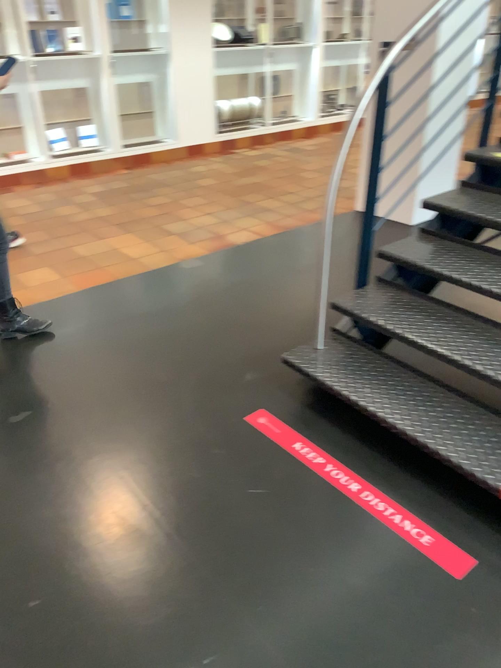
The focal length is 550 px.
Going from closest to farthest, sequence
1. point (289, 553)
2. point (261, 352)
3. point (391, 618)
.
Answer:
point (391, 618) → point (289, 553) → point (261, 352)

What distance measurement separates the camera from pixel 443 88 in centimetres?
392

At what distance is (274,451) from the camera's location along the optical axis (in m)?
2.13

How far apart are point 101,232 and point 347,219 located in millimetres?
2018

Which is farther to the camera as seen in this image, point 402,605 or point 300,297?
point 300,297

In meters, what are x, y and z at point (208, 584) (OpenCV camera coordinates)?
(-0.12, 0.76, 1.62)

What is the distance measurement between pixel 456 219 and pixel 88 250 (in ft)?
8.35

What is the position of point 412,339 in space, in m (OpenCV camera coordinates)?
(0.66, 0.05, 2.23)

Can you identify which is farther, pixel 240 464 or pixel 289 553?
pixel 240 464

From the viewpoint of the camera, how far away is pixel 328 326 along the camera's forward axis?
8.31ft

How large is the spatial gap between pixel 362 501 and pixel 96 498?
3.02ft

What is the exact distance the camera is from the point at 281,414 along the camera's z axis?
233 cm

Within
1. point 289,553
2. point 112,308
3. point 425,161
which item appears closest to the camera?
point 289,553

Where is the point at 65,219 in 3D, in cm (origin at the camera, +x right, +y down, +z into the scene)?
(-152, -89, 458)

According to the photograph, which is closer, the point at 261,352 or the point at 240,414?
the point at 240,414

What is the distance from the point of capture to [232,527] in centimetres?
181

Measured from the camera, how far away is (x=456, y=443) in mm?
1889

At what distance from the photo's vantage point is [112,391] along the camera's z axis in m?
2.49

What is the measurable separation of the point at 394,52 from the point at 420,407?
4.31 ft

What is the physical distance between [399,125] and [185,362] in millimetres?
2606

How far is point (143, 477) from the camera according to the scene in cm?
201

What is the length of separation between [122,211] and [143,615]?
12.4 feet

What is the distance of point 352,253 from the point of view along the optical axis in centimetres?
382
